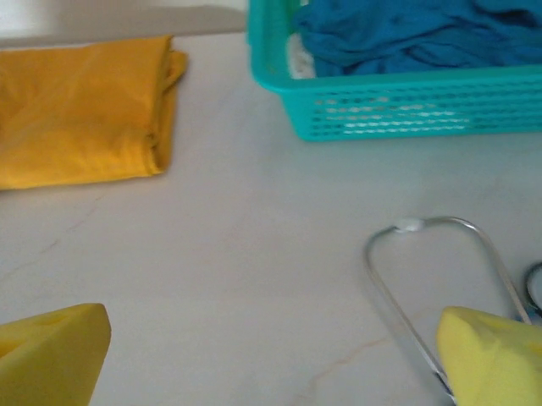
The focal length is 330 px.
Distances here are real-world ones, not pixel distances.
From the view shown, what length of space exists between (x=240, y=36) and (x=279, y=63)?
181 millimetres

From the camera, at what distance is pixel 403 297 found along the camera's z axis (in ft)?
0.86

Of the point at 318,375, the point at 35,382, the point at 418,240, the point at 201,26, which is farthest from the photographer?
the point at 201,26

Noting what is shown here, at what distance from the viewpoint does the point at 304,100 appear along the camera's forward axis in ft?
0.89

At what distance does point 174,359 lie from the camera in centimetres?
25.3

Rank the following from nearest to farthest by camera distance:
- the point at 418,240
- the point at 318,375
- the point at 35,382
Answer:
the point at 35,382 < the point at 318,375 < the point at 418,240

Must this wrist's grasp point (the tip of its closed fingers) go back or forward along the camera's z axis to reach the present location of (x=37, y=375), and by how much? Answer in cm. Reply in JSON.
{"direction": "back", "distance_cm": 2.6}

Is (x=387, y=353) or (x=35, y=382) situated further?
(x=387, y=353)

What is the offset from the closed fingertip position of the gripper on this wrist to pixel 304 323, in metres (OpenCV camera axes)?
(0.026, 0.060, 0.165)

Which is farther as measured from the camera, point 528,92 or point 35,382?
point 528,92

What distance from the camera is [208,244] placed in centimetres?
29.9

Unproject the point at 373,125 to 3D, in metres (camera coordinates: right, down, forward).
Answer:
(0.097, -0.072, 0.309)

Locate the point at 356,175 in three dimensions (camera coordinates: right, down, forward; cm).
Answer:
(8.5, -2.7, 32.2)

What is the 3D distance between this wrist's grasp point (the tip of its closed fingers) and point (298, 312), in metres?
0.18

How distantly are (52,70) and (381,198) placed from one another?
407 millimetres

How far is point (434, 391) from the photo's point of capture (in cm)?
23.0

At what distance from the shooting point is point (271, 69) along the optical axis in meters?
0.27

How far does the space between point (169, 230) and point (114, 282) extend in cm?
6.4

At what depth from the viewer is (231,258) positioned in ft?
0.95

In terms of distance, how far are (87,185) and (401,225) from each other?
1.015ft

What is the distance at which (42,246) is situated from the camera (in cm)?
31.0

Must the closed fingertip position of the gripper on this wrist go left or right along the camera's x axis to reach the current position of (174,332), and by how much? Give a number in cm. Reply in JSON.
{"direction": "left", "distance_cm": 7.7}

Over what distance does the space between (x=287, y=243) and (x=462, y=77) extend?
18.4 centimetres

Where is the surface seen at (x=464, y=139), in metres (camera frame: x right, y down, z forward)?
(0.196, -0.064, 0.332)

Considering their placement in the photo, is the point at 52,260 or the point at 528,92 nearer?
the point at 528,92

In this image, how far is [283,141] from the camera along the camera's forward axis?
1.147 feet

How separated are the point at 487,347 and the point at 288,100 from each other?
0.759 ft
